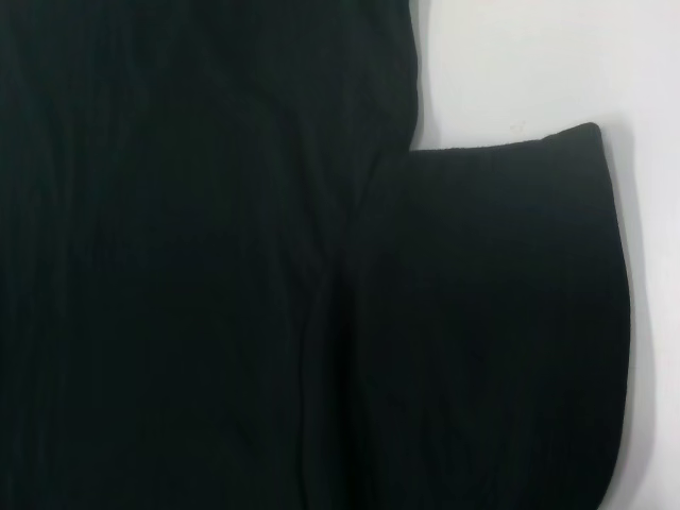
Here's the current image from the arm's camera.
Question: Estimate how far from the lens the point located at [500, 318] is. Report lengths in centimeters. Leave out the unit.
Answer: 23

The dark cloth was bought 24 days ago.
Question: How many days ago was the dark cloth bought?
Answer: 24 days ago

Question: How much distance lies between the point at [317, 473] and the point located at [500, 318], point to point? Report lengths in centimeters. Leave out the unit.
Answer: 9

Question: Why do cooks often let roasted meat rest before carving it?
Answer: Resting helps the meat hold on to more of its juices when it is cut.

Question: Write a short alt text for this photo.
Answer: Dark fabric, possibly a garment, lying on a plain white surface.

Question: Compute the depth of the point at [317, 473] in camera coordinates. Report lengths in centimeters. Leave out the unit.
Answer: 25

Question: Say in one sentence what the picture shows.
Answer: The picture shows a close view of dark, lightly creased cloth spread on a white surface, with part of it jutting out to the right.

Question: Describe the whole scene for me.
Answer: A very dark piece of cloth covers most of the view, with soft creases and a section that sticks out to the right. It rests on a plain white surface, which shows along the right side and at the top right. Nothing else stands out in the scene.

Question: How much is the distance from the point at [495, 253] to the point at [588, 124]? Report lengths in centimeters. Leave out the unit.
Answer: 6

